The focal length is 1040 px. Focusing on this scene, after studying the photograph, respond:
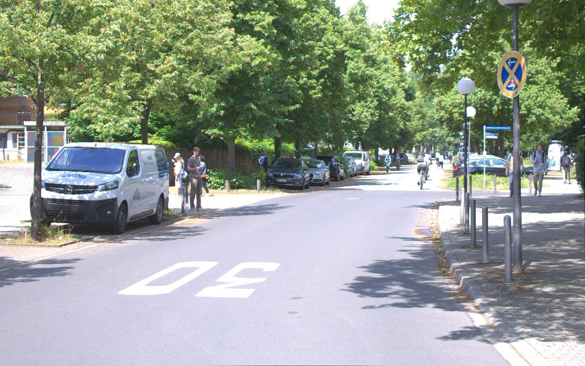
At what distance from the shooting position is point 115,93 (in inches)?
1002

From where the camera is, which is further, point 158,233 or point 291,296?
point 158,233

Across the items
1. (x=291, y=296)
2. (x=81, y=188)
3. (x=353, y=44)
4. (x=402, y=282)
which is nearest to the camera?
(x=291, y=296)

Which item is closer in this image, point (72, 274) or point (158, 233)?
point (72, 274)

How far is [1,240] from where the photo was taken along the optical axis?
19027 millimetres

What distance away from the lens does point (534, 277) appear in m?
12.6

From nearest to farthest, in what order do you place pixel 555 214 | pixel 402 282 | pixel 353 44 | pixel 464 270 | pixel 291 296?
pixel 291 296
pixel 402 282
pixel 464 270
pixel 555 214
pixel 353 44

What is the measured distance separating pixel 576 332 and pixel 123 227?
13964 mm

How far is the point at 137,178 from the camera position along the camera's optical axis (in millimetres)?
22247

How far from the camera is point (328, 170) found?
183ft

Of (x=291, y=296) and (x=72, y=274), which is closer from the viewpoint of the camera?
(x=291, y=296)

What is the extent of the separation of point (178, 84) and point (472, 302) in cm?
1500

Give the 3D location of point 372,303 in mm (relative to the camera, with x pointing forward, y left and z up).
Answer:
(11110, -868, -1316)

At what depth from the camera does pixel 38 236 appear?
63.7 ft

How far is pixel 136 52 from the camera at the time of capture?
25230 mm

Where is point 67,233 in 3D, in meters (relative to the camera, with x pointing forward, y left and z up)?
(19.86, 4.24, -1.02)

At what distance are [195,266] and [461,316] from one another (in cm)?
524

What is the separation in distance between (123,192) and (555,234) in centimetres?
863

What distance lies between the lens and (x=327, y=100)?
5669 centimetres

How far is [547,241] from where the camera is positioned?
17.9 meters

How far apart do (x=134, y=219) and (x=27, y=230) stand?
226 centimetres

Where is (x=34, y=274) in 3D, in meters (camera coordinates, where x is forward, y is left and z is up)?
(13.92, 3.41, -1.26)

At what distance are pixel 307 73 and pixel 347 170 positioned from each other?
14.5m
